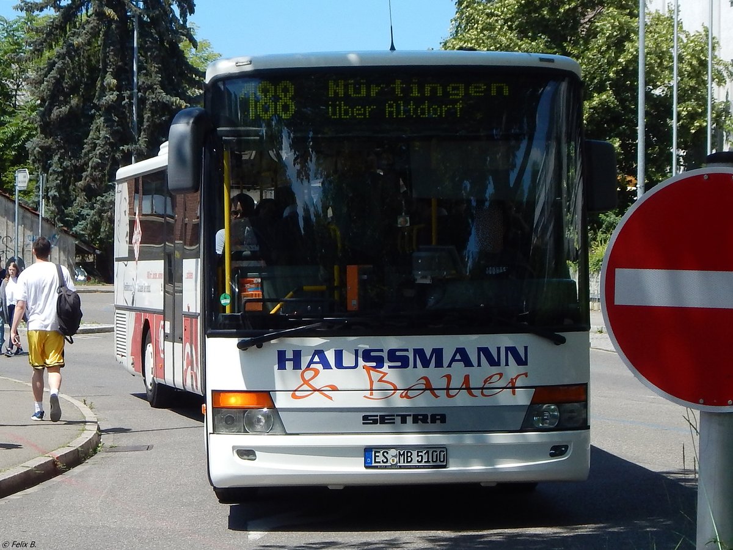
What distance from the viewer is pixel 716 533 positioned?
335 cm

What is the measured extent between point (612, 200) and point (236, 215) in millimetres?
2390

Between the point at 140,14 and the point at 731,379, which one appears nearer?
the point at 731,379

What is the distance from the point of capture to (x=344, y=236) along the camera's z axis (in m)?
6.60

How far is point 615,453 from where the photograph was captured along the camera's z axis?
969cm

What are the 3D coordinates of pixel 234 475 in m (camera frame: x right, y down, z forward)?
(-0.81, 1.23, 6.51)

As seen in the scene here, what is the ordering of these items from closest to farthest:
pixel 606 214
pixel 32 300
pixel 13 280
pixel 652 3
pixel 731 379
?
pixel 731 379 → pixel 32 300 → pixel 13 280 → pixel 606 214 → pixel 652 3

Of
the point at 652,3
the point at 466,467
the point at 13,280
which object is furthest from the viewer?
the point at 652,3

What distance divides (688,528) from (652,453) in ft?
10.2

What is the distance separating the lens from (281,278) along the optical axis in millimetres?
6582

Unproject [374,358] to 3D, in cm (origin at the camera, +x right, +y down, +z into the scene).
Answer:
(5, 51, 648)

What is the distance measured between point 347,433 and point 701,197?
11.5 ft

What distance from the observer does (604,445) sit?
1012cm

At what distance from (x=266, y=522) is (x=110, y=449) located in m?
3.75

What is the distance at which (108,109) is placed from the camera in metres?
50.2

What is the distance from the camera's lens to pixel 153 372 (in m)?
12.9

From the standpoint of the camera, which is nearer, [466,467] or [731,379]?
[731,379]

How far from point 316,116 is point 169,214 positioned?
5419 mm

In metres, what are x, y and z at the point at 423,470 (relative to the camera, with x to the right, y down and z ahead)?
(0.35, 1.20, 6.49)

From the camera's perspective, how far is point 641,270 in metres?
3.43

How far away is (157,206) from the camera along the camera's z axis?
40.6ft

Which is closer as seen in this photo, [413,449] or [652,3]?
[413,449]

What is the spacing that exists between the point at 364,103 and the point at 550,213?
136cm
